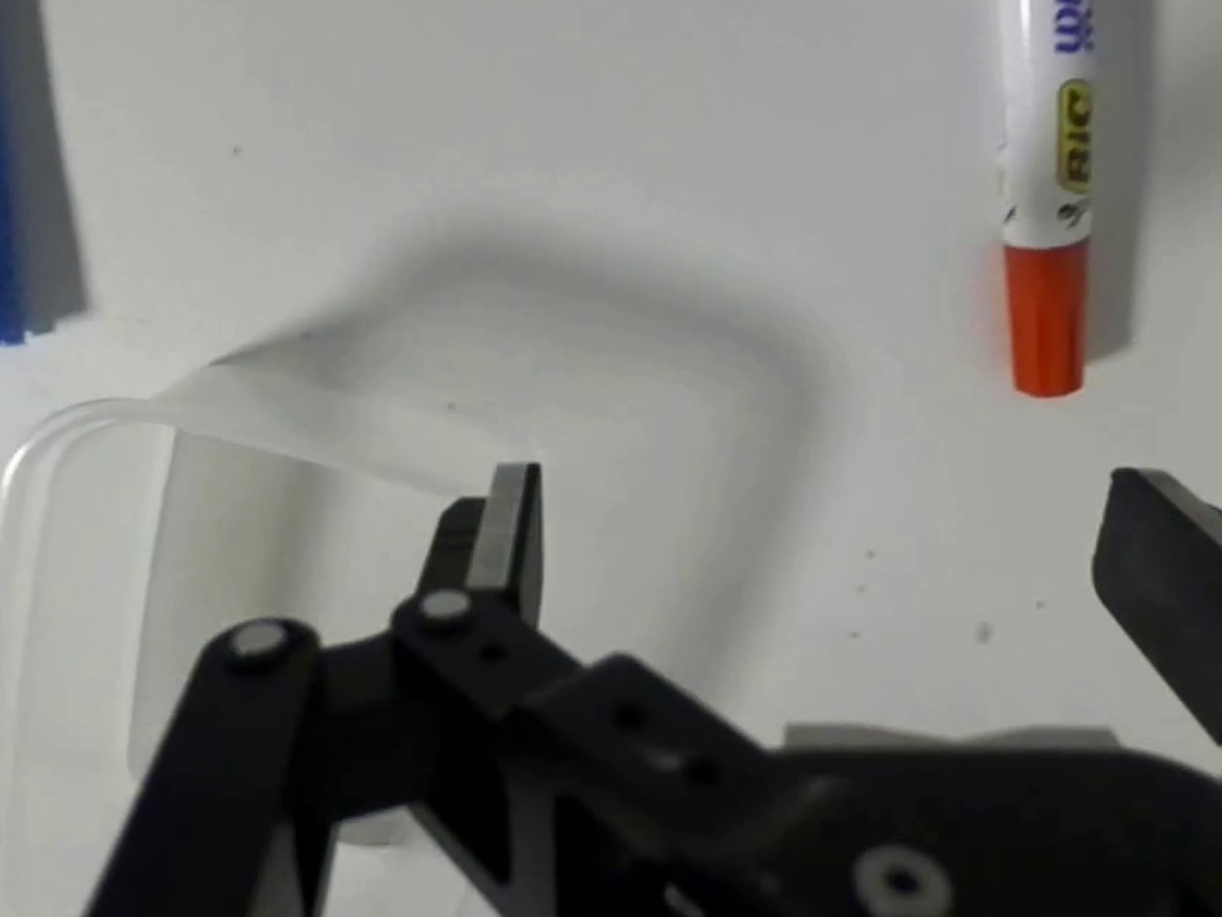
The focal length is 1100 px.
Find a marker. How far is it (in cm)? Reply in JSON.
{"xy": [1052, 180], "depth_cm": 22.7}
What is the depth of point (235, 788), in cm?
8.8
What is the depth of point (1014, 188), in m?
0.23
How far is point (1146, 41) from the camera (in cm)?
23.2
